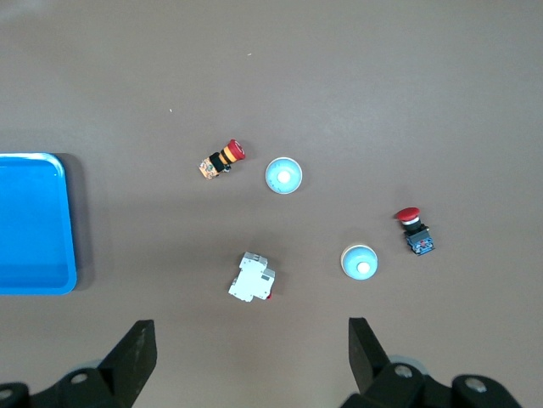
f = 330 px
[request] What's the camera depth reading for the surface at (125, 375)?
1. 8.3 centimeters 2. 11.8 centimeters
[reply] 2. 11.8 centimeters
[request] What's the camera depth reading for the blue tray at (58, 254)?
1. 16.8 centimeters 2. 40.4 centimeters 3. 62.7 centimeters 4. 26.1 centimeters
[reply] 3. 62.7 centimeters
[request] The surface at (151, 392) and the surface at (277, 138): which of them is farther from the lens?
1. the surface at (151, 392) 2. the surface at (277, 138)
[reply] 1. the surface at (151, 392)
[request] If I'm looking through this camera, how far away is the surface at (474, 311)?
1. 128.3 centimeters 2. 59.8 centimeters 3. 13.0 centimeters 4. 27.9 centimeters
[reply] 2. 59.8 centimeters
[request] Tell me the distance between the surface at (277, 138) and the blue tray at (58, 254).
1. 26.2 centimeters 2. 47.3 centimeters 3. 14.5 centimeters
[reply] 2. 47.3 centimeters
[request] Please tell me the depth of the surface at (405, 264) as seen from the camera.
1. 130.2 centimeters 2. 12.3 centimeters 3. 27.0 centimeters 4. 59.3 centimeters
[reply] 4. 59.3 centimeters
[request] Does the gap between the lens and the surface at (138, 178) exceed 140 centimeters?
1. Yes 2. No
[reply] 2. No
[request] What distance separates the surface at (18, 83) from the camera?
1. 34.5 centimeters 2. 58.3 centimeters 3. 166.6 centimeters 4. 98.5 centimeters
[reply] 2. 58.3 centimeters
